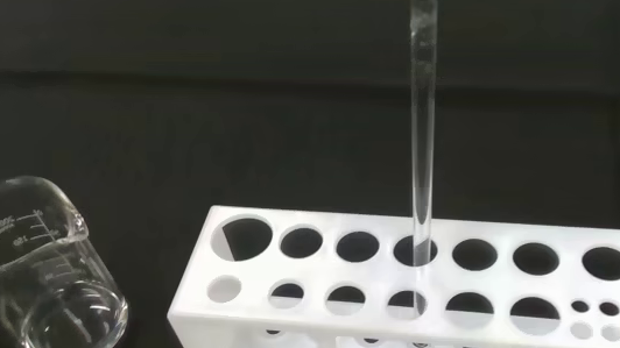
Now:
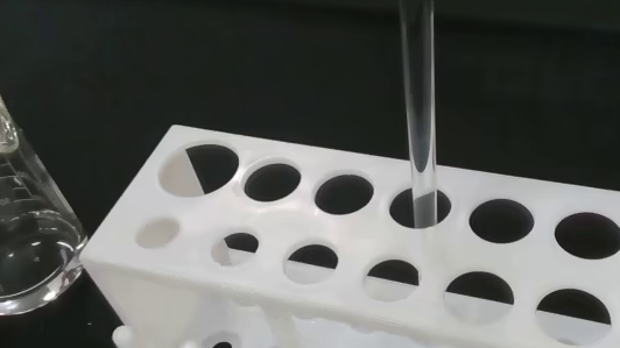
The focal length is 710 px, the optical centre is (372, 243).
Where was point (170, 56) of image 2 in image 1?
[157, 135]
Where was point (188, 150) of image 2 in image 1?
[227, 224]
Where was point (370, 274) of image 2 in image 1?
[389, 303]
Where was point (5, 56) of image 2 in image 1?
[3, 147]
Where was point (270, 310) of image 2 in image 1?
[320, 337]
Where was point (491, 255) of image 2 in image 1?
[472, 279]
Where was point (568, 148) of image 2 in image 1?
[500, 185]
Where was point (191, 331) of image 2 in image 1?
out of view
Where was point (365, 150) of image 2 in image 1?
[341, 202]
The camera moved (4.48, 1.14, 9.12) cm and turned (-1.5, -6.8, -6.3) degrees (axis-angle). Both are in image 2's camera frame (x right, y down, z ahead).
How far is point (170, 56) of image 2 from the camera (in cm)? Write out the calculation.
In image 1: (157, 135)
Lens distortion: small
Corrected for the turn = (157, 135) rotated by (1.5, 6.8, 6.3) degrees = (259, 101)
Disparity in x = 259 − 170 = 89 px
Pixels from centre = 259 − 372 = -113 px
Depth = (focal length × move right − pixels from centre × move ahead) ÷ disparity = (710 × 4.48 − (-113) × 9.12) ÷ 89 = (3180.8 − (-1030.56)) ÷ 89 = 4211.36 ÷ 89 = 47.3 cm
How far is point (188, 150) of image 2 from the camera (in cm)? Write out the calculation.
In image 1: (227, 224)
Lens distortion: small
Corrected for the turn = (227, 224) rotated by (1.5, 6.8, 6.3) degrees = (317, 195)
Disparity in x = 317 − 188 = 129 px
Pixels from centre = 317 − 372 = -55 px
Depth = (focal length × move right − pixels from centre × move ahead) ÷ disparity = (710 × 4.48 − (-55) × 9.12) ÷ 129 = (3180.8 − (-501.6)) ÷ 129 = 3682.4 ÷ 129 = 28.5 cm
